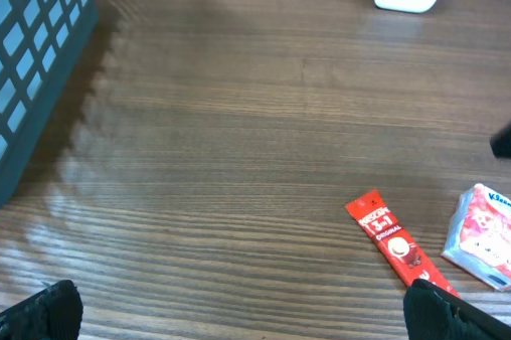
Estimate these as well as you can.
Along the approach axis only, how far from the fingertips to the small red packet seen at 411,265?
13.4cm
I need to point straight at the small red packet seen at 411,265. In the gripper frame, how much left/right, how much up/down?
right: 13.5cm and down: 10.3cm
